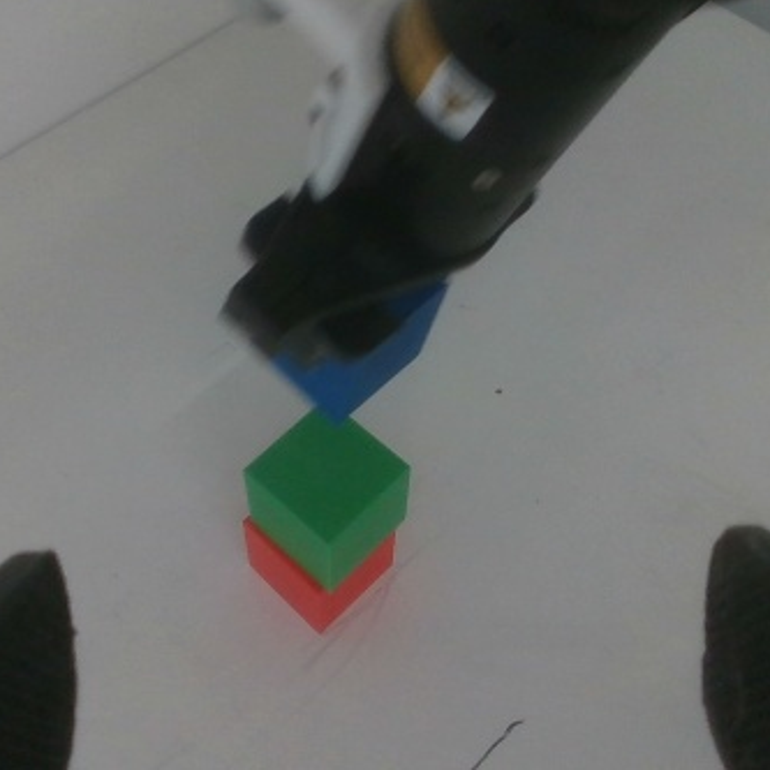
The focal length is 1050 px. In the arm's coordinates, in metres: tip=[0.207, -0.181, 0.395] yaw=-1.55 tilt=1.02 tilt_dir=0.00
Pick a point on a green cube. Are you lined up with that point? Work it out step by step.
Green cube: pixel (329, 479)
Going straight down, the gripper lands: below the image
Gap right in the image ≈ -0.012 m
Gap up in the image ≈ 0.176 m
Image right, in the arm's axes = (cos(yaw), sin(yaw)) = (cos(-1.55), sin(-1.55)) = (0.021, -1.000)
Image up, in the arm's axes = (-sin(yaw), cos(yaw)) = (1.000, 0.021)
Move = gap right · image right + gap up · image up = -0.012 · (0.021, -1.000) + 0.176 · (1.000, 0.021) = (0.176, 0.016) m
Goal = tip + move = (0.207, -0.181) + (0.176, 0.016) = (0.383, -0.165) m
Length of the move = √(0.176² + 0.016²) = 0.177 m
Lined up (within 0.02 m)? 0.177 ≥ 0.02, so no
